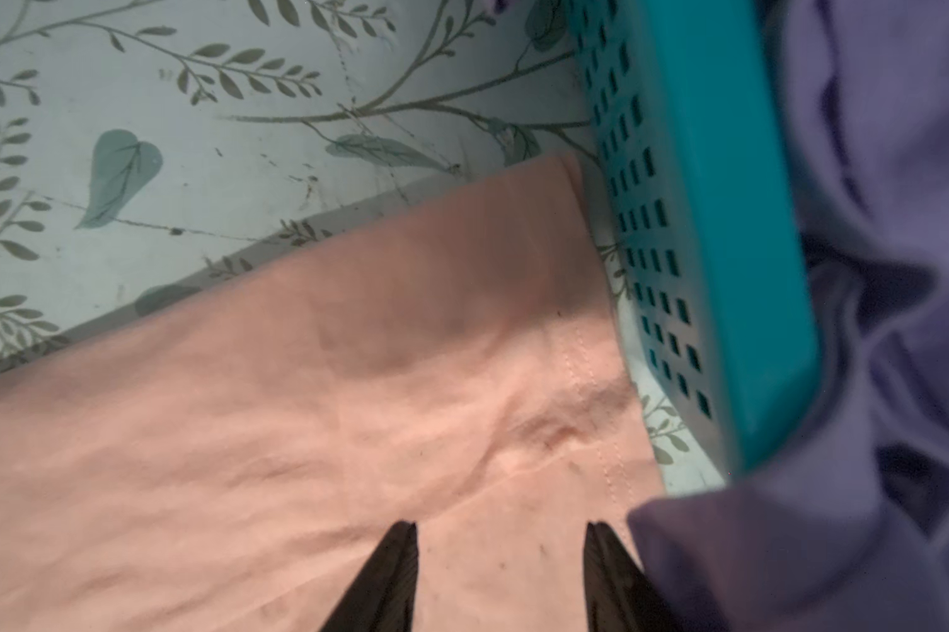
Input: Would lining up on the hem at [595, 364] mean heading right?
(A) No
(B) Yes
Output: (B)
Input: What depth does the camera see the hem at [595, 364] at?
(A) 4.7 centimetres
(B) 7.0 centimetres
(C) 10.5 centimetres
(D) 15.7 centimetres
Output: (D)
